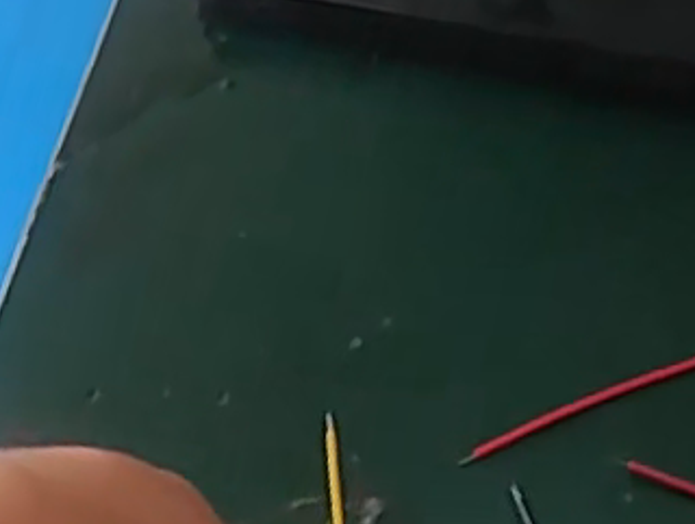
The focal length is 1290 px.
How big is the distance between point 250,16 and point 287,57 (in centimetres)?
1.2

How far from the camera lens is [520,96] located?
0.831 ft

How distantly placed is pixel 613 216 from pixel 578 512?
0.08 meters

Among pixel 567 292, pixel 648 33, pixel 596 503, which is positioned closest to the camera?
pixel 596 503

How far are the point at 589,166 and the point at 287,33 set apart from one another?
6.8 centimetres

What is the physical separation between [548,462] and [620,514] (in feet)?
0.04

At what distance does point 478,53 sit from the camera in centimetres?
25.4

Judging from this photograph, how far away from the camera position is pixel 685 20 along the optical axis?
0.24m

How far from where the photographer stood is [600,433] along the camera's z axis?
199 mm

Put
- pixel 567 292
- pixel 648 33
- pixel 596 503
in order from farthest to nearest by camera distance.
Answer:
pixel 567 292
pixel 648 33
pixel 596 503

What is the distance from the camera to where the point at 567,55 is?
0.816ft

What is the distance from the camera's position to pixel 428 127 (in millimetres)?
263

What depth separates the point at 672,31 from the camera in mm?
243

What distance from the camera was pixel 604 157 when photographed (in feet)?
0.81

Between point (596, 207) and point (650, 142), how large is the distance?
0.061 ft

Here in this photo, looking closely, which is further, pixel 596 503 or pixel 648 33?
pixel 648 33

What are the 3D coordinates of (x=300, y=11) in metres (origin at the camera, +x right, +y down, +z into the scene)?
(-0.009, -0.051, 0.265)

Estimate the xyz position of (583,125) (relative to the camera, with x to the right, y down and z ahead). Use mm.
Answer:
(46, -26, 248)

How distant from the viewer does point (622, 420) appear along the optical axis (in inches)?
7.90

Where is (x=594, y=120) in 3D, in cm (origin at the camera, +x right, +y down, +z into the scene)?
(4.7, -2.7, 24.7)

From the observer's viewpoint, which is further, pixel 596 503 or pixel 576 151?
pixel 576 151

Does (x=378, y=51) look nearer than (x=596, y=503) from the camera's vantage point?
No
